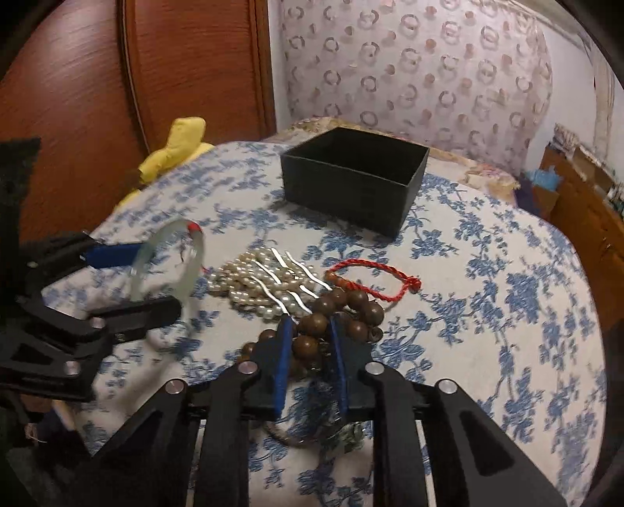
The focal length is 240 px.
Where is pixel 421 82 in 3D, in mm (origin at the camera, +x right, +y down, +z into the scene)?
(868, -1411, 1329)

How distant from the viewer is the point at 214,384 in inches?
2.62

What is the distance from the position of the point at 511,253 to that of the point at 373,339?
0.204 m

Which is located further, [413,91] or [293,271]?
[413,91]

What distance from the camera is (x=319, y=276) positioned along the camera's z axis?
18.5cm

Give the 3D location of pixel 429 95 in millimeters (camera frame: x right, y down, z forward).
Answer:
(941, -1325, 1375)

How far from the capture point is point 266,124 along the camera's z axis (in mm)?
1222

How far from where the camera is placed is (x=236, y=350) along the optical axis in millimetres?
146

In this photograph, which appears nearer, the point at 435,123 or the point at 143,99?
the point at 143,99

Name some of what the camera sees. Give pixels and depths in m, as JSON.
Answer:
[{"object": "wooden beads", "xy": [316, 325], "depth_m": 0.124}]

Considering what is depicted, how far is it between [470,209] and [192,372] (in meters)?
0.336

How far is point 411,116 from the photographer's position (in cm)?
157.5

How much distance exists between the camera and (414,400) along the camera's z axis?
0.218 feet

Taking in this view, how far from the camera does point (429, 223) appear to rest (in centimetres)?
23.2

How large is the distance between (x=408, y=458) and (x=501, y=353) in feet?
0.496

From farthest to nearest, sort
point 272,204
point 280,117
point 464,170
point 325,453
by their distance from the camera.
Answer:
point 280,117 → point 464,170 → point 272,204 → point 325,453

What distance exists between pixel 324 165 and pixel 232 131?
1.064 metres

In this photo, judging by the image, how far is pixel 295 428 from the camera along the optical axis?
112 millimetres
